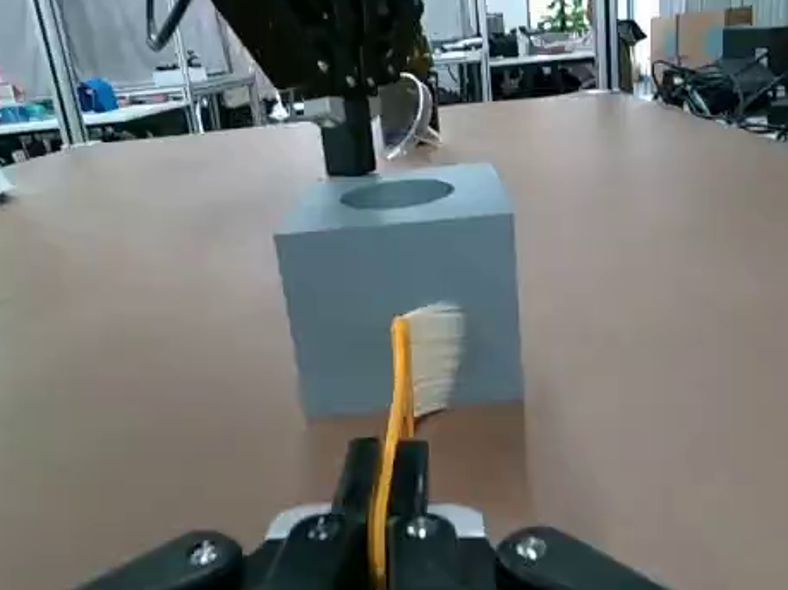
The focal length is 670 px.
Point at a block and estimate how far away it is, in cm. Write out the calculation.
Position in the image: (371, 247)
Endpoints: (286, 301), (515, 280)
Apparent size = √((515 − 286)² + (301 − 280)²) = 230 px
Physical size ≈ 8.7 cm
Distance from the camera = focal length × physical size / apparent size = 670 × 8.7 / 230 = 25.3 cm
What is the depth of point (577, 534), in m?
0.196
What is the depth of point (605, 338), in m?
0.317
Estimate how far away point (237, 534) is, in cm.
20.9
